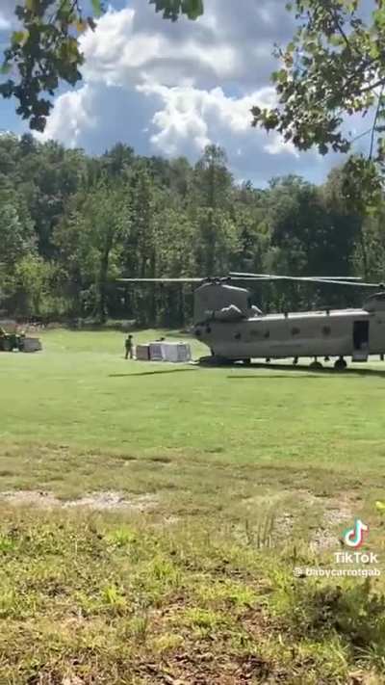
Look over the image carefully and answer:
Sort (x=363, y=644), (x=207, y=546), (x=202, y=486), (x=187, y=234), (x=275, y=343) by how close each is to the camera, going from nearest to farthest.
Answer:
(x=363, y=644)
(x=207, y=546)
(x=202, y=486)
(x=275, y=343)
(x=187, y=234)

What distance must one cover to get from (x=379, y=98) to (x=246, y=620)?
3648mm

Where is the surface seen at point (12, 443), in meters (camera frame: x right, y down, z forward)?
(-2.66, 1.49, 10.97)

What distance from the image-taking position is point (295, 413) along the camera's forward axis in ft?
48.0

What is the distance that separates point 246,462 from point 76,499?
8.79 feet

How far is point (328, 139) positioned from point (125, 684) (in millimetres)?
3781

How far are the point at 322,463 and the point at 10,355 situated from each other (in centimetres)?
2921

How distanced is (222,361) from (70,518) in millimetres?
23503

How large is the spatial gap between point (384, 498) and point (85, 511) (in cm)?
301

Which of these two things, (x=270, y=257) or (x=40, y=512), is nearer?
(x=40, y=512)

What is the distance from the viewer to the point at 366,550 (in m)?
5.47

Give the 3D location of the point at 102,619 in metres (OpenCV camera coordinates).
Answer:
(-0.44, 1.34, 3.60)

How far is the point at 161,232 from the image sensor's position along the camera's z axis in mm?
71938

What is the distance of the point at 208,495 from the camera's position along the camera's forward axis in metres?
7.88

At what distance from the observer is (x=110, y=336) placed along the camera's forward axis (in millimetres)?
59688

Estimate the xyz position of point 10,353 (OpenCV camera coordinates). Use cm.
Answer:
(-982, 57, 4003)

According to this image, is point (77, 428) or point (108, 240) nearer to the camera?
point (77, 428)

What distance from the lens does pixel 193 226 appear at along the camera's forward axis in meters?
68.3

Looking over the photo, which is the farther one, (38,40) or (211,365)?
(211,365)

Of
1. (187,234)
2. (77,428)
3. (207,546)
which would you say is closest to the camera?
(207,546)

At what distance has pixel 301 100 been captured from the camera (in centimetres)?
539

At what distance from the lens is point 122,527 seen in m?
5.77

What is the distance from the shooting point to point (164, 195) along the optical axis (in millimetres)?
77750
